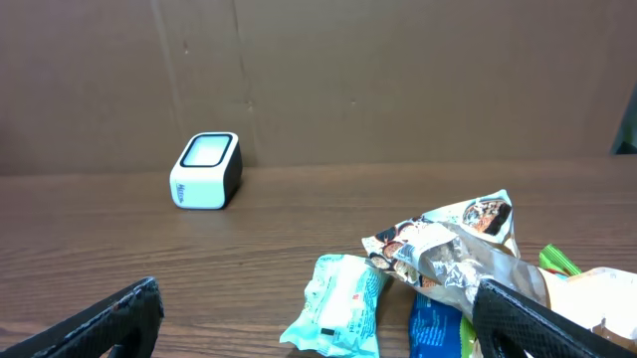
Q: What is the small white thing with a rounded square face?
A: It is a small boxy white device that looks like a scanner.
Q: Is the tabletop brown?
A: Yes, the tabletop is brown.
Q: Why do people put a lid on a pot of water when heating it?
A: A lid keeps heat in, so the water boils sooner.
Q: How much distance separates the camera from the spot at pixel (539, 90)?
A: 55.2 cm
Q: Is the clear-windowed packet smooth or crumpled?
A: Crumpled
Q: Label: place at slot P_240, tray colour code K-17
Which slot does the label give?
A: The label gives slot P_240.
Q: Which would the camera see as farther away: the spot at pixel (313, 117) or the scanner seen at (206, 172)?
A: The spot at pixel (313, 117)
